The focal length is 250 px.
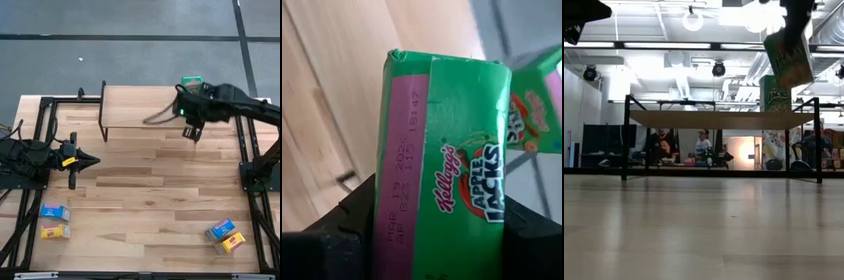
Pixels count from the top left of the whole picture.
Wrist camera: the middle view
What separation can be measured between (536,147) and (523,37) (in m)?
1.941

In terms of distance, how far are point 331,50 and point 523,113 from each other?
16.8 centimetres

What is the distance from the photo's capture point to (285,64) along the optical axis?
320 millimetres

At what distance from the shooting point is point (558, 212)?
2230 millimetres

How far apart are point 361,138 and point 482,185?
7.02 inches

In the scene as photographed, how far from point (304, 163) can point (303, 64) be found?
0.452 feet

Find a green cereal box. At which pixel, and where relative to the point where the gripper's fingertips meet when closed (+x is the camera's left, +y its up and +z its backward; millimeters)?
(444, 155), offset (-6, 14, 41)

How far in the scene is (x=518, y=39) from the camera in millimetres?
1864

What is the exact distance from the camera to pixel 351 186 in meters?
0.376

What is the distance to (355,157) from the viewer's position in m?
0.229

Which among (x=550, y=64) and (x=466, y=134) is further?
(x=550, y=64)

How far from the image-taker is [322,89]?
21.2cm

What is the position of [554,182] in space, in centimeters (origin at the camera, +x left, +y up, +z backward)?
(-109.2, -35.2, -219.0)

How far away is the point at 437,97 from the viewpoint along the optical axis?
71 millimetres

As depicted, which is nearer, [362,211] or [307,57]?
[362,211]

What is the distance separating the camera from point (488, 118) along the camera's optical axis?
0.231 feet

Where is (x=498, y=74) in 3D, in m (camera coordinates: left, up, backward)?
(-0.021, 0.018, -0.073)

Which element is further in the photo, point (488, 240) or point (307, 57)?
point (307, 57)
